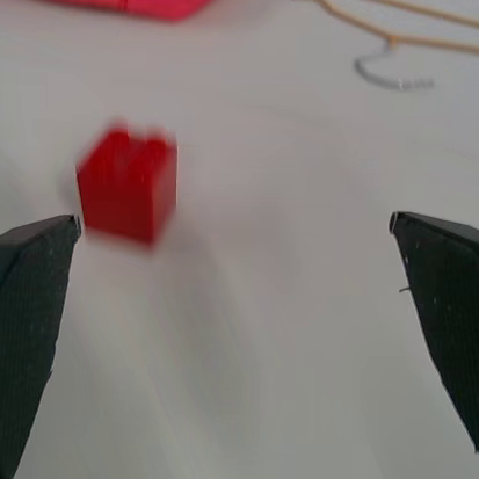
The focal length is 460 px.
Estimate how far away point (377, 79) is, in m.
0.345
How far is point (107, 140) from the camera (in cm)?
19.3
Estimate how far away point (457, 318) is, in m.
0.077
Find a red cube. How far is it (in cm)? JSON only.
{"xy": [125, 178], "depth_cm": 17.8}
